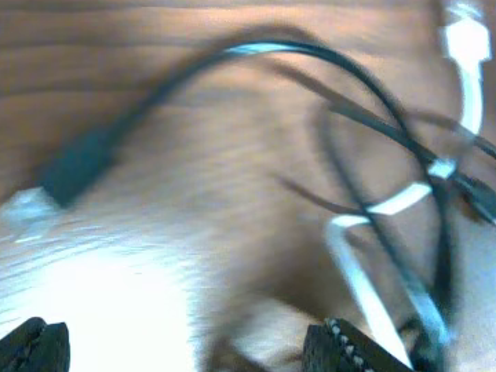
- Straight-line distance, gripper fingertips to the plug at column 487, row 205? No need to be exact.
- roughly 19 cm
